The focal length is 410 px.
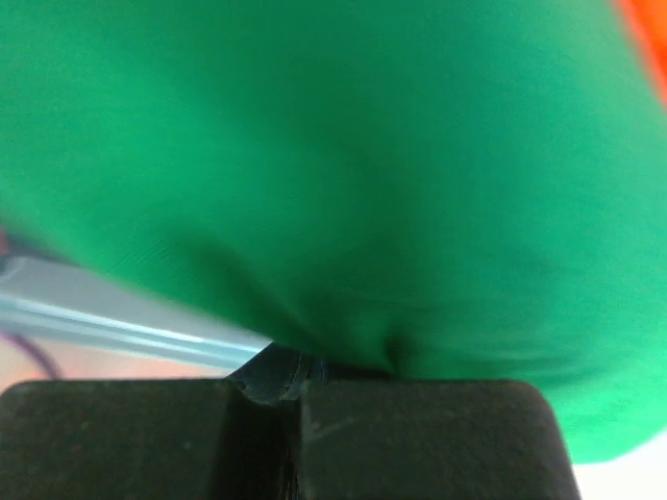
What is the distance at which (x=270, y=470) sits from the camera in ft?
0.19

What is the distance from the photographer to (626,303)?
0.433 ft

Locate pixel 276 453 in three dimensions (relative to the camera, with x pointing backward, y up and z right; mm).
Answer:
(-55, -27, -8)

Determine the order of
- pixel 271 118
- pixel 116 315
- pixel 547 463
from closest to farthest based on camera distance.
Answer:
pixel 547 463
pixel 271 118
pixel 116 315

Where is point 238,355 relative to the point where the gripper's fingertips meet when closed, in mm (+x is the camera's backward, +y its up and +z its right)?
(-11, -21, -32)

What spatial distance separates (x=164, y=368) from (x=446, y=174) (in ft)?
0.40

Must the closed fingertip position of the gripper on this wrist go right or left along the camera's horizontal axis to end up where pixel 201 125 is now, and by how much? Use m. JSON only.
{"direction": "left", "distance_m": 0.029}

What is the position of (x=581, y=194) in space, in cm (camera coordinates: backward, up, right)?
(-11.8, 1.7, 7.1)

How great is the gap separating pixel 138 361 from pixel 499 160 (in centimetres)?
14.1

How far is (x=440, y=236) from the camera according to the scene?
0.12 meters

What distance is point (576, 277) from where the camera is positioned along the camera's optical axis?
128mm

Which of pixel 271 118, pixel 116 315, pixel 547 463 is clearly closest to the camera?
pixel 547 463

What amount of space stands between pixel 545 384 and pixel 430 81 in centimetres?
10.6

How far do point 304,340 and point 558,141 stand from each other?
8.7cm

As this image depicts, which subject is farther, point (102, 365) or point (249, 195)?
point (102, 365)

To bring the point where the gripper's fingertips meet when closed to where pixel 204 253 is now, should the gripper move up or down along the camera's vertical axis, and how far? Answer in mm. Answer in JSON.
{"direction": "up", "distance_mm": 19}

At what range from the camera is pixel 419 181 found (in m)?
0.11

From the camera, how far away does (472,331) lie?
125mm

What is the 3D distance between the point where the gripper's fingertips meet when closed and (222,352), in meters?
0.04

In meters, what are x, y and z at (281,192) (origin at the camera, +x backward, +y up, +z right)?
(-0.113, 0.017, -0.015)

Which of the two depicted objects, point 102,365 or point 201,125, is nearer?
point 201,125

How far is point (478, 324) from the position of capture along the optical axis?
125 mm

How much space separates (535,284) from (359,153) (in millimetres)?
69

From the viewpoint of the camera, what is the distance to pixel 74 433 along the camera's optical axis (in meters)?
0.03

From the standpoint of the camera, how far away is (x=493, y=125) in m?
0.11

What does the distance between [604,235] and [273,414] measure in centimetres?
12.0

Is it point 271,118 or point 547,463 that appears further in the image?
point 271,118
